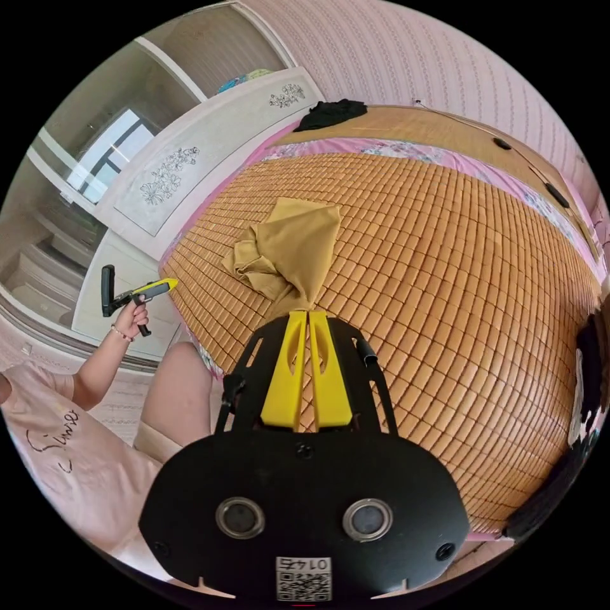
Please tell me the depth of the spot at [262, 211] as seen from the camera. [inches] 19.1 in
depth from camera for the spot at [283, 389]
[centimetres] 6.8 cm
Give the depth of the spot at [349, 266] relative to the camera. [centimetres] 31.5 cm
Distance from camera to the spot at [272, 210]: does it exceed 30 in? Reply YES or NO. NO
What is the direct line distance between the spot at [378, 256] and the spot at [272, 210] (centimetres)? 34.3 cm
